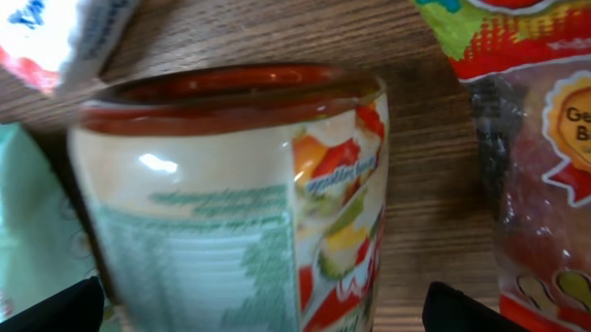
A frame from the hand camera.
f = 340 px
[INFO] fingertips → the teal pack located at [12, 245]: 89mm
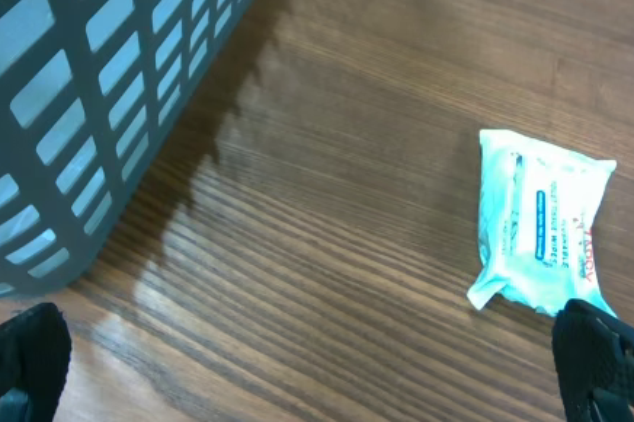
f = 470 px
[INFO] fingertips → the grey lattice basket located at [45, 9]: 108mm
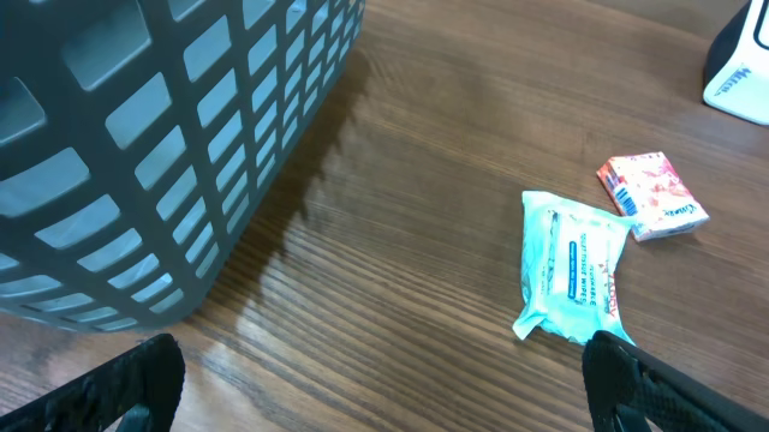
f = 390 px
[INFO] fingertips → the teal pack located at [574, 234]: 229mm
